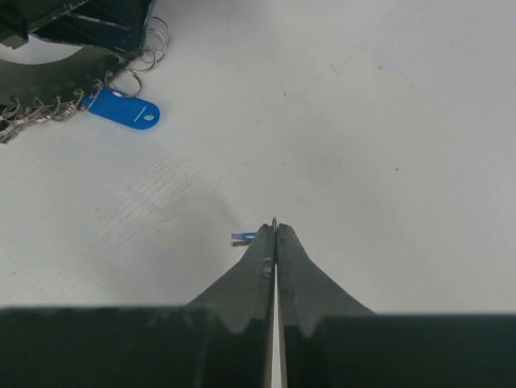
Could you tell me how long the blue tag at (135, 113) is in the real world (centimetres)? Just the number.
4.0

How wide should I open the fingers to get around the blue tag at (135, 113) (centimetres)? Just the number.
1.7

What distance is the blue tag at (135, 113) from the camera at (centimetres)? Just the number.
25.6

